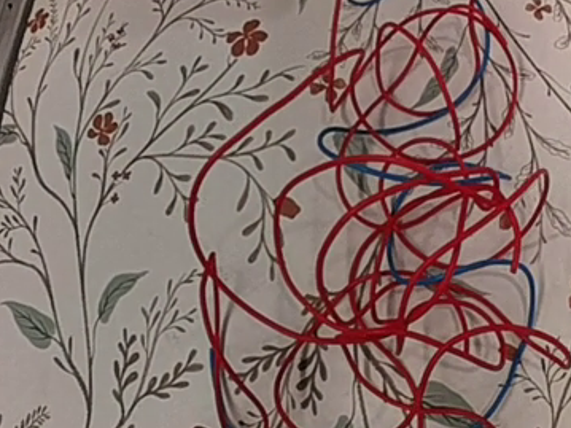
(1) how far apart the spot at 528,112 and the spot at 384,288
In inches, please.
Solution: About 3.6 inches apart.
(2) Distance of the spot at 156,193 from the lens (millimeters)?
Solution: About 224 millimeters from the camera.
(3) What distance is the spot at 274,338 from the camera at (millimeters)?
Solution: Somewhere near 197 millimeters.
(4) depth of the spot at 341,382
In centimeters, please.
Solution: Roughly 18.8 centimeters from the viewpoint.
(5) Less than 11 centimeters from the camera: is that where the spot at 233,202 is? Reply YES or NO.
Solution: NO.
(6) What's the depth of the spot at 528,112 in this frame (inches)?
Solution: 7.9 inches.
